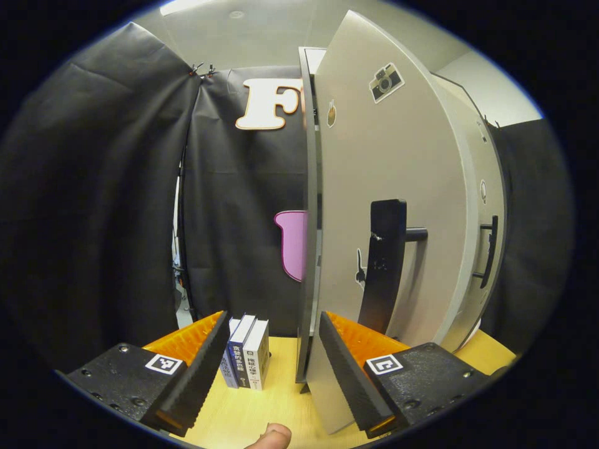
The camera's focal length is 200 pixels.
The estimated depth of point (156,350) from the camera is 62 mm.
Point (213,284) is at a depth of 626 mm.
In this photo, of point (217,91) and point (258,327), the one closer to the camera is point (258,327).
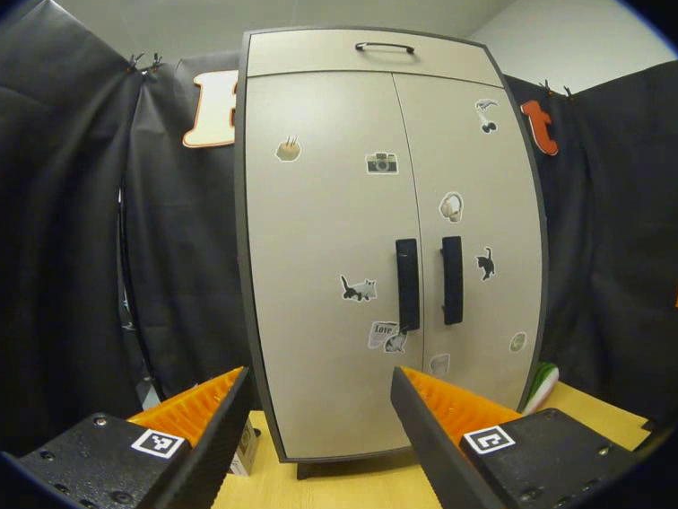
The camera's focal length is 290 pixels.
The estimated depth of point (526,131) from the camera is 381 mm.
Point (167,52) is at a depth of 648 mm.
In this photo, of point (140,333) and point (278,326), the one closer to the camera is point (278,326).
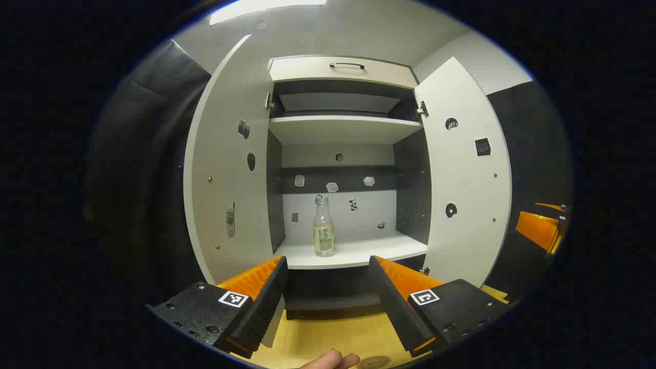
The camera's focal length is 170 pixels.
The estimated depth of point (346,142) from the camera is 654 mm.
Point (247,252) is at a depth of 238 mm.
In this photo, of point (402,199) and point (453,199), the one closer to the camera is point (453,199).
